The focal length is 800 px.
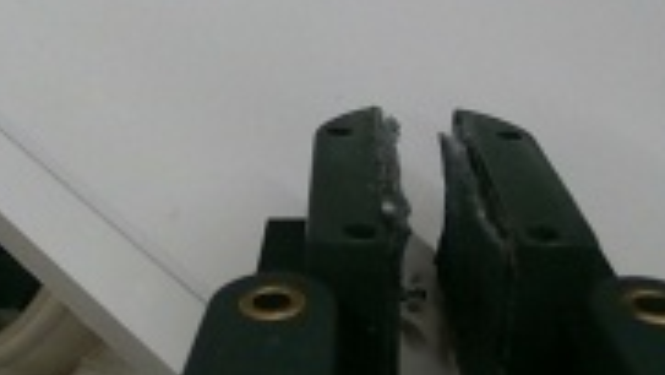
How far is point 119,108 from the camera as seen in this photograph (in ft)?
0.42

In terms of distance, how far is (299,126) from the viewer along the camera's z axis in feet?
0.42

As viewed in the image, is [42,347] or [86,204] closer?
[86,204]

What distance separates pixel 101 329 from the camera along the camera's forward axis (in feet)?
0.35

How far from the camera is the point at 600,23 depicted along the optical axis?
0.15 metres

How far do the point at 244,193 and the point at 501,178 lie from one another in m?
0.05

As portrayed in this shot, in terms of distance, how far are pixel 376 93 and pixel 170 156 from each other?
0.04 meters

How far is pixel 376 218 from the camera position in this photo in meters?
0.08

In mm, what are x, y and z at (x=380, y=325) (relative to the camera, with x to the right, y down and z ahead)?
(5, 13, 75)

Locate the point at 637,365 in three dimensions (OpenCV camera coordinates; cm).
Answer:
(2.3, 1.4, 6.1)

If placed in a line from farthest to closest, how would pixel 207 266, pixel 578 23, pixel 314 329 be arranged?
pixel 578 23
pixel 207 266
pixel 314 329

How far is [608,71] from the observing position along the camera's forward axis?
5.48 inches

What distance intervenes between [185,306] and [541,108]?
6.8 centimetres

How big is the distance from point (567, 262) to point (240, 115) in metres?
0.07

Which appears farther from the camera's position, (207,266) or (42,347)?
(42,347)

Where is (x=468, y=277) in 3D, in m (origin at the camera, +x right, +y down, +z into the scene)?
(0.015, 0.010, 0.086)

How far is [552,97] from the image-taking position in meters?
0.14

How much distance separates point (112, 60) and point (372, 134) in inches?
2.41

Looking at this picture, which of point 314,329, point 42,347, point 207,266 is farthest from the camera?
point 42,347

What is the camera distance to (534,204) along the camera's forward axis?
0.08m

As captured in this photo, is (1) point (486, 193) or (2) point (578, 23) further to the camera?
(2) point (578, 23)

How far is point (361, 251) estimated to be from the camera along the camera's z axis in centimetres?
7.4

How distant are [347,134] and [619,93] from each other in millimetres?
66
